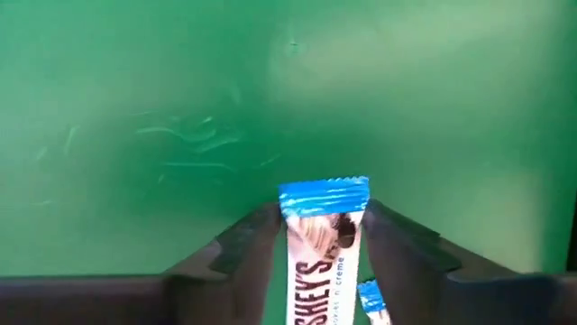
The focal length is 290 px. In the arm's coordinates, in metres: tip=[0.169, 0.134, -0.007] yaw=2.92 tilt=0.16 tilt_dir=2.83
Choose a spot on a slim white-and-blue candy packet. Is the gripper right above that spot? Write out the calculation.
Slim white-and-blue candy packet: at (320, 253)
Spot straight below the gripper: (320, 213)
Error right in the image ≈ -0.004 m
Error up in the image ≈ -0.005 m
Image right, in the arm's axes = (cos(yaw), sin(yaw)) = (cos(2.92), sin(2.92)) = (-0.976, 0.220)
Image up, in the arm's axes = (-sin(yaw), cos(yaw)) = (-0.220, -0.976)
Move = error right × image right + error up × image up = -0.004 × (-0.976, 0.220) + (-0.005) × (-0.220, -0.976) = (0.005, 0.004) m
New position = tip + move = (0.169, 0.134) + (0.005, 0.004) = (0.174, 0.138) m
Distance to move = √(0.005² + 0.004²) = 0.006 m
Lined up (within 0.02 m)? 0.006 < 0.02, so yes
